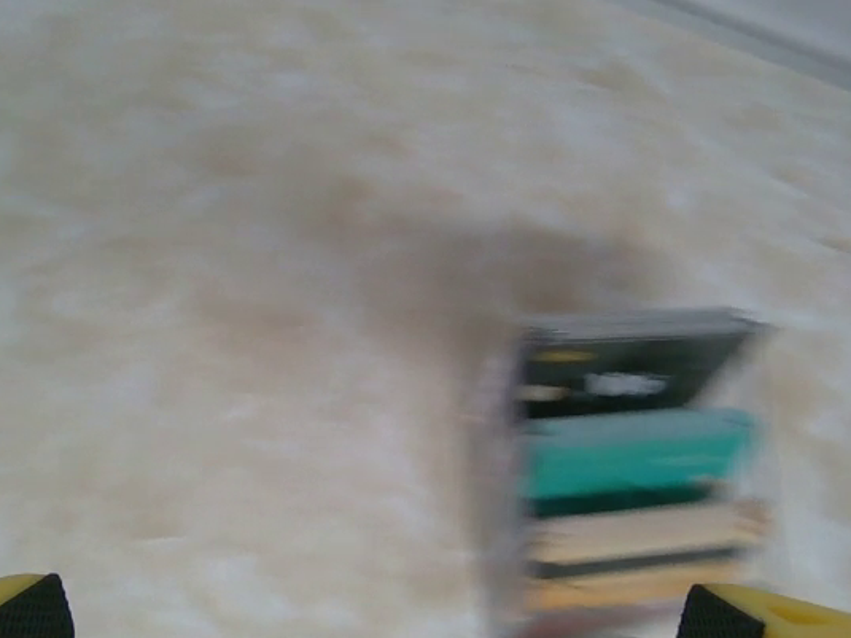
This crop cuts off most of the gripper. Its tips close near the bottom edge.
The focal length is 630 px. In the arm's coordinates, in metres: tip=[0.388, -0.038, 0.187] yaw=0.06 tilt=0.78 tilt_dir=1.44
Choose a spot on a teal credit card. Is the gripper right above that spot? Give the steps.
Teal credit card: pixel (605, 463)
Spot straight below the gripper: (297, 589)
Error right in the image ~ 0.108 m
Error up in the image ~ 0.047 m
Image right, in the arm's axes = (cos(yaw), sin(yaw)) = (cos(0.06), sin(0.06)) = (0.998, 0.060)
Image up, in the arm's axes = (-sin(yaw), cos(yaw)) = (-0.060, 0.998)
Move = error right * image right + error up * image up = 0.108 * (0.998, 0.060) + 0.047 * (-0.060, 0.998) = (0.105, 0.053) m
Target = tip + move = (0.388, -0.038) + (0.105, 0.053) = (0.493, 0.015) m
Length of the move = sqrt(0.105**2 + 0.053**2) = 0.118 m
Lined up (within 0.02 m)? 0.118 >= 0.02, so no
